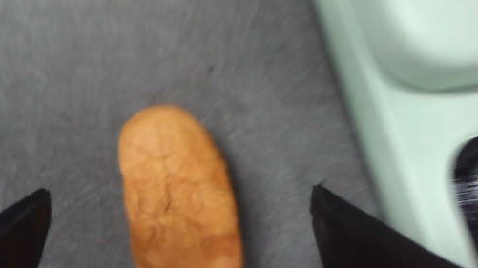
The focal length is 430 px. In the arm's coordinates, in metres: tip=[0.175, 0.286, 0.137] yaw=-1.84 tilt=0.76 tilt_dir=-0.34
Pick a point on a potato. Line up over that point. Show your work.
Potato: at (178, 225)
Going straight down, the gripper lands at: (170, 226)
Gap right in the image ≈ 0.004 m
Gap up in the image ≈ 0.001 m
Image right, in the arm's axes = (cos(yaw), sin(yaw)) = (cos(-1.84), sin(-1.84)) = (-0.266, -0.964)
Image up, in the arm's axes = (-sin(yaw), cos(yaw)) = (0.964, -0.266)
Move = gap right × image right + gap up × image up = 0.004 × (-0.266, -0.964) + 0.001 × (0.964, -0.266) = (0.000, -0.004) m
Goal = tip + move = (0.175, 0.286) + (0.000, -0.004) = (0.175, 0.282) m
Distance to move = √(0.000² + (-0.004)²) = 0.004 m
Already lined up (within 0.02 m)? 0.004 < 0.02, so yes
